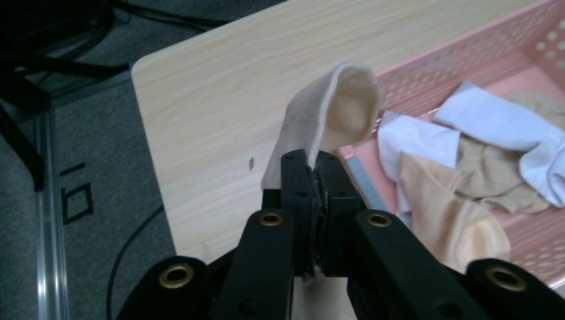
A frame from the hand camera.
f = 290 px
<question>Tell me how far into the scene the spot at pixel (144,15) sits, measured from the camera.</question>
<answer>134.0 centimetres</answer>
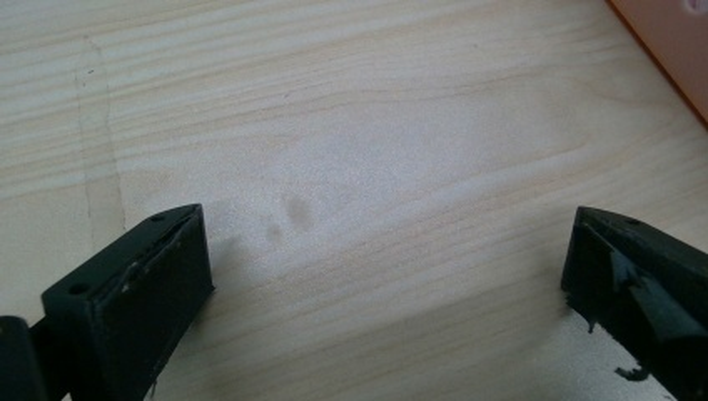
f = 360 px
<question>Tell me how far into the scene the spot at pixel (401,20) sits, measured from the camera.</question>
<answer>12.7 centimetres</answer>
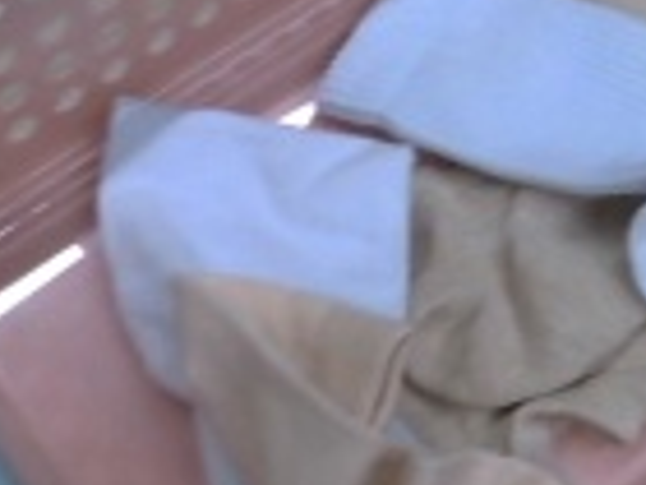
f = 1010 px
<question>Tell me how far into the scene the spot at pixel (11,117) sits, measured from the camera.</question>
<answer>25.2 centimetres</answer>
